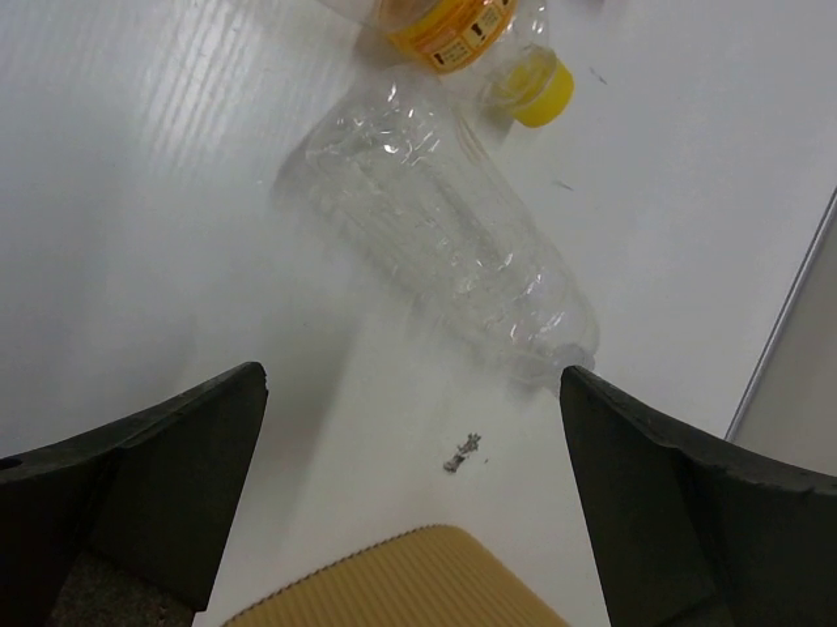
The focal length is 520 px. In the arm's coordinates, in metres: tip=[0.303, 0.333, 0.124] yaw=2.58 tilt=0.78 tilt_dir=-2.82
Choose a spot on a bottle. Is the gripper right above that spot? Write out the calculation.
Bottle: at (423, 199)
Where the gripper would land: (294, 292)
Error right in the picture: about 0.068 m
Error up in the picture: about 0.039 m
Picture right, in the arm's axes = (cos(yaw), sin(yaw)) = (cos(2.58), sin(2.58)) = (-0.846, 0.533)
Picture up, in the arm's axes = (-sin(yaw), cos(yaw)) = (-0.533, -0.846)
Move = error right * picture right + error up * picture up = 0.068 * (-0.846, 0.533) + 0.039 * (-0.533, -0.846) = (-0.078, 0.003) m
New position = tip + move = (0.303, 0.333) + (-0.078, 0.003) = (0.225, 0.336) m
Distance to move = sqrt((-0.078)^2 + 0.003^2) = 0.078 m
Lined up (within 0.02 m)? 0.078 >= 0.02, so no
